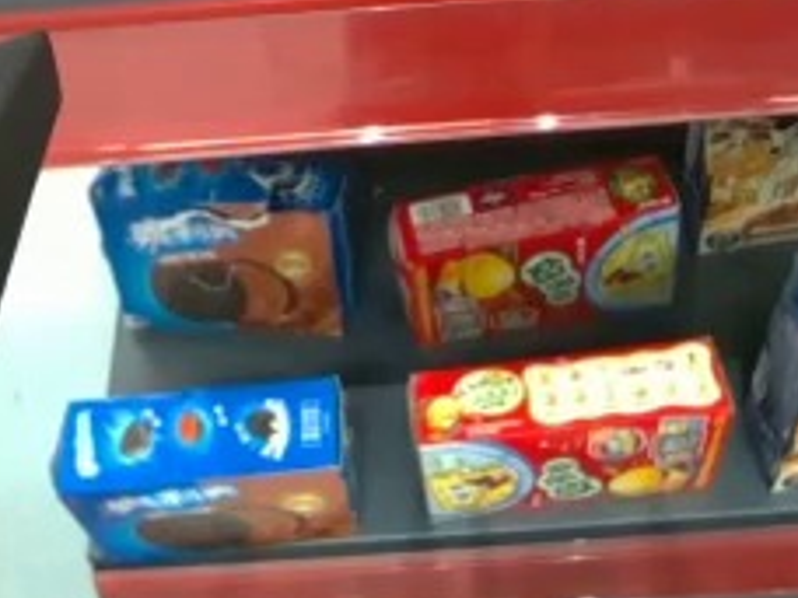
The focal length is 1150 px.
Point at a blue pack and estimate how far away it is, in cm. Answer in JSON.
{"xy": [201, 470], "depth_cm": 46.7}
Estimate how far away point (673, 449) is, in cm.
48.9
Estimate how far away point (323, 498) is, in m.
0.480
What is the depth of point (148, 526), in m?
0.490
